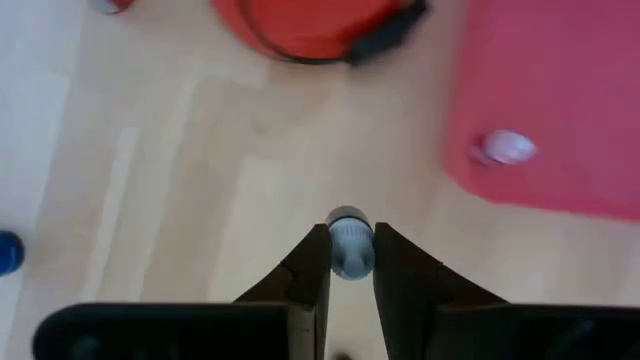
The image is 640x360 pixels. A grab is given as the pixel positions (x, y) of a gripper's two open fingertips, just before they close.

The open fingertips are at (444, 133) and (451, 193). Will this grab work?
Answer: No

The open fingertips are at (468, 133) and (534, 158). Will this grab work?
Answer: Yes

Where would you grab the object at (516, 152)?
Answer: [[498, 117], [502, 179]]

